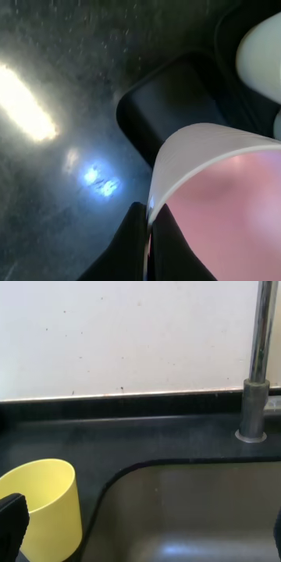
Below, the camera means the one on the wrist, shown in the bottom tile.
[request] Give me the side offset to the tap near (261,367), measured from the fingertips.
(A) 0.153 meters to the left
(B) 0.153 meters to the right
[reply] B
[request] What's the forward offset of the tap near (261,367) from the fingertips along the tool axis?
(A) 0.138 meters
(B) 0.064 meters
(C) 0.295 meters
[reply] C
